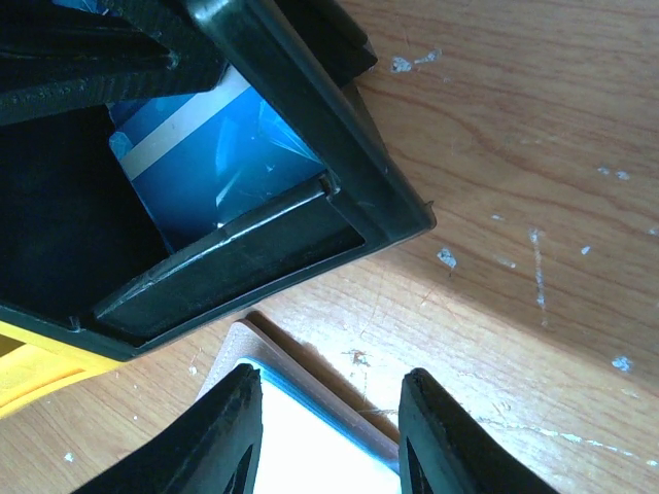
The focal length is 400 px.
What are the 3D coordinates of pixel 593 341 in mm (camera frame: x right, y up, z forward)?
(71, -26, 106)

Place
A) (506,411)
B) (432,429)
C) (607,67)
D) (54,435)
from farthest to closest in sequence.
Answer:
(54,435) > (506,411) > (607,67) > (432,429)

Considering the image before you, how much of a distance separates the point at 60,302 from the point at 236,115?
0.081 metres

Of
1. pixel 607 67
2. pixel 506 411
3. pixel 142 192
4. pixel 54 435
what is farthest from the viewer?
pixel 54 435

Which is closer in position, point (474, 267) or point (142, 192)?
point (474, 267)

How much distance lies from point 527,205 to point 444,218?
0.023 meters

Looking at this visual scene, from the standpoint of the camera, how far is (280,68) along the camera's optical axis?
6.1 centimetres

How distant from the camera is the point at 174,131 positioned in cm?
13.7

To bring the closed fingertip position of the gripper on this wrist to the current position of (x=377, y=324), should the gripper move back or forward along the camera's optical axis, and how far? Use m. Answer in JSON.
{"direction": "forward", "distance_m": 0.038}

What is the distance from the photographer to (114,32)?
0.106 m

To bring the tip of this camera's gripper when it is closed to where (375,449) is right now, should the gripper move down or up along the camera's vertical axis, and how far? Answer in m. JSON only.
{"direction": "down", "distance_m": 0.035}

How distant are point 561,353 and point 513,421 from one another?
2.6 centimetres

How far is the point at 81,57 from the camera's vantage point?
99mm

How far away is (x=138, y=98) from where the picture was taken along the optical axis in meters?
0.111

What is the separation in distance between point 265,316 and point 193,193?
0.172 ft

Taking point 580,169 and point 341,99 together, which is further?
point 580,169

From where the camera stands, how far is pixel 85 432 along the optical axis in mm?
217

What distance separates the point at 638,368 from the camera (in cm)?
10.3

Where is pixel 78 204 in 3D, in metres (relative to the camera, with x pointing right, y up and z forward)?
(-0.092, 0.015, 0.147)

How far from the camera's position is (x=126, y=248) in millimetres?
154

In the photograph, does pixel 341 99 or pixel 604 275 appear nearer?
pixel 341 99

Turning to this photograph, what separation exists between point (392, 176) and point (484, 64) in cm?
5.7

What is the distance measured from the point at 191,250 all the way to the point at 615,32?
118 millimetres

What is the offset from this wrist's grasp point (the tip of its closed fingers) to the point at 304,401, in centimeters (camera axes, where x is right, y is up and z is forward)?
(-1.0, -2.1, 4.1)

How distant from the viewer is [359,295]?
135mm

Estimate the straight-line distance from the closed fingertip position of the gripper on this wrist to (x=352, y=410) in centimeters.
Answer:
5.0

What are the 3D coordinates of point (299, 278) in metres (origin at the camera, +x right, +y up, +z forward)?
(-0.008, -0.009, 0.104)
